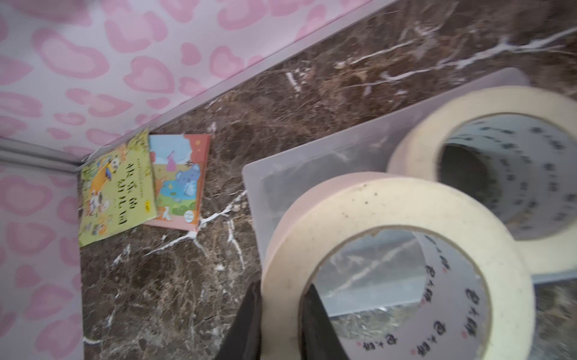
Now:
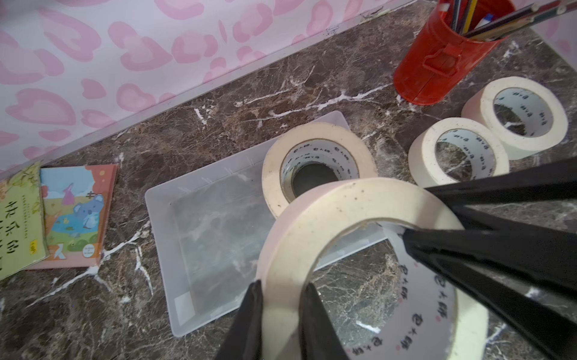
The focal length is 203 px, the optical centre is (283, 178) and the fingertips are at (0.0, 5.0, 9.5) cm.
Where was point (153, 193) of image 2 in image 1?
[251, 169]
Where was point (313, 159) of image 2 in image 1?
[457, 141]
